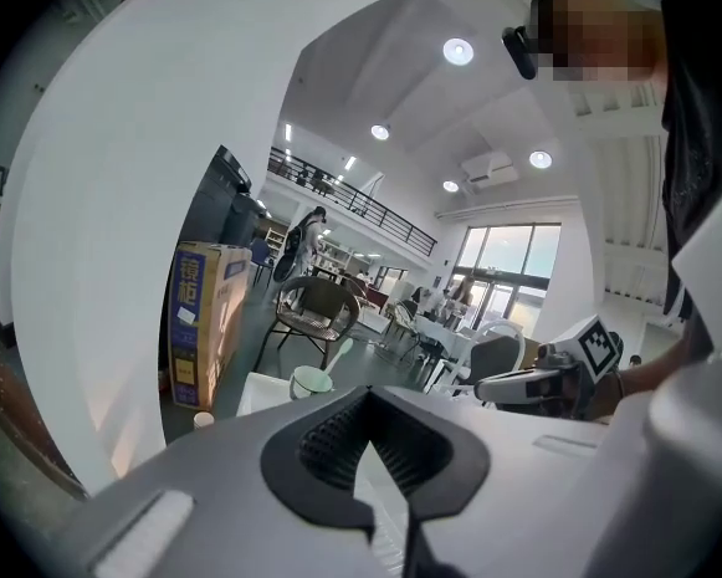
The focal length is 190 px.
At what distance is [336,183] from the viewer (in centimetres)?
576.7

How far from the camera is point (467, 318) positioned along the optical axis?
5.22 m

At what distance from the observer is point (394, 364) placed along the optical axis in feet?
7.36

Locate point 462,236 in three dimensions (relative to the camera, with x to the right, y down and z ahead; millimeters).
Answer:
(3743, -1974, 6294)

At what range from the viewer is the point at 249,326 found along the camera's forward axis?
5.340ft

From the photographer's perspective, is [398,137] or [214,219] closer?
[214,219]

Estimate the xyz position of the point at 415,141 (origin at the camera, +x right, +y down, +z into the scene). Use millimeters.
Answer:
(1568, -4452, 4691)

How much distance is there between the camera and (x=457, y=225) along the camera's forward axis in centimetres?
660.8

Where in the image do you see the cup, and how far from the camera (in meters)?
[308, 382], 0.296 meters

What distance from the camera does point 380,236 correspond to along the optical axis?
20.538ft

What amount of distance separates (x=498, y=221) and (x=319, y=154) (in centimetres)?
621.4

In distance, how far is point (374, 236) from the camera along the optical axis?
620.0 centimetres

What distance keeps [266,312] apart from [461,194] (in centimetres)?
712.9

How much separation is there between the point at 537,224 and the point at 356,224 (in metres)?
5.58

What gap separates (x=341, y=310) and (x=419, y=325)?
1339mm

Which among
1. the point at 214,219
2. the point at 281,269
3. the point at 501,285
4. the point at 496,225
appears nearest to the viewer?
the point at 214,219

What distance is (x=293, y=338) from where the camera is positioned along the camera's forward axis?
1.79 m

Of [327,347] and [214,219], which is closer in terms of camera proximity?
[214,219]
